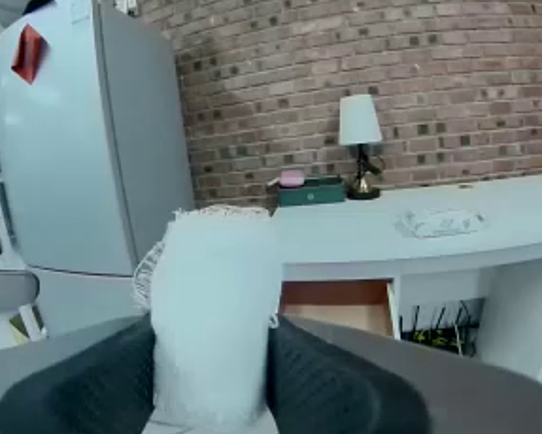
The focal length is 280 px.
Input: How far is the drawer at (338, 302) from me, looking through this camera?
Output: 87.5 cm
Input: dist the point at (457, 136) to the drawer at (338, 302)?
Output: 89.4 cm
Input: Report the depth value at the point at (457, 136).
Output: 115.2 cm
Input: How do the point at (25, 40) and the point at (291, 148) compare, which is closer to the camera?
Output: the point at (25, 40)
